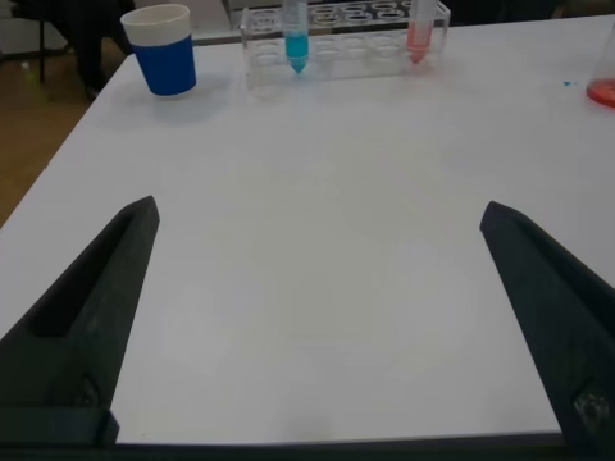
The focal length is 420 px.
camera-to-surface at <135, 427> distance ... 8.4 in
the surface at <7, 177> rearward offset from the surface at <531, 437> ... 56.9 in
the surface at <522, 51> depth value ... 21.9 in
